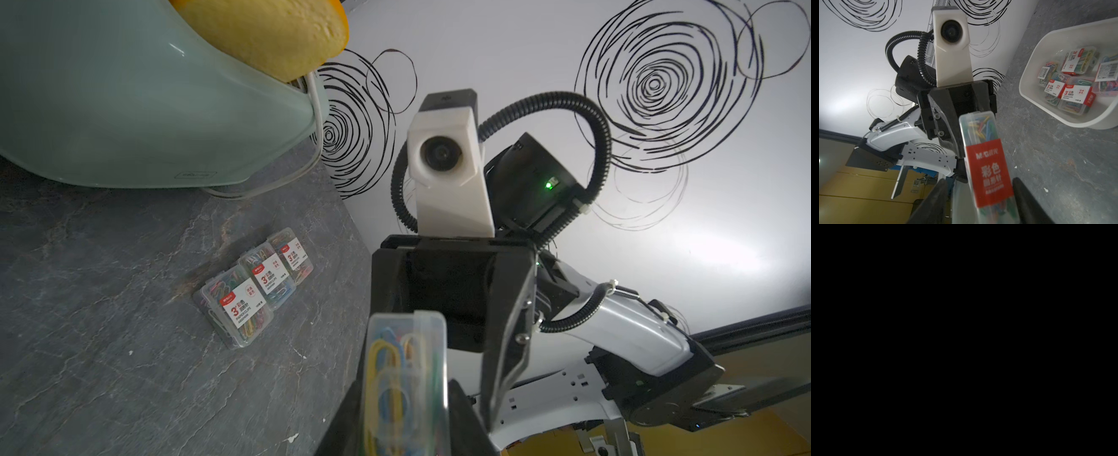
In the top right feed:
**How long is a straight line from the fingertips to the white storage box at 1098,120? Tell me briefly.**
18.4 centimetres in a straight line.

